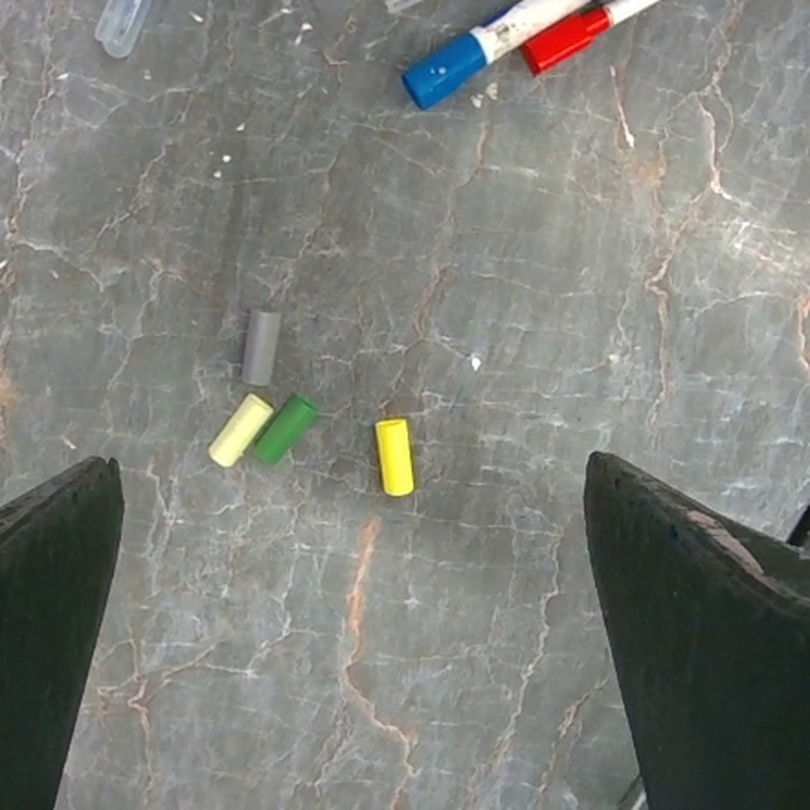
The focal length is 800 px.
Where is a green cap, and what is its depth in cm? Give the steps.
Position in the image: (296, 416)
Endpoints: (262, 462), (308, 400)
Size in pixels = √((308 - 262)² + (462 - 400)²) = 77 px
True size ≈ 3.2 cm
Distance = focal length · true size / size in pixels = 800 · 3.2 / 77 = 33.2 cm
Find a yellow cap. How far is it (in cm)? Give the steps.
Position in the image: (393, 434)
Endpoints: (391, 419), (399, 495)
Size in pixels = √((399 - 391)² + (495 - 419)²) = 76 px
True size ≈ 3.2 cm
Distance = focal length · true size / size in pixels = 800 · 3.2 / 76 = 33.7 cm
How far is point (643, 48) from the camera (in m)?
0.318
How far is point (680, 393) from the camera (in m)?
0.337
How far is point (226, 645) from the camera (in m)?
0.348
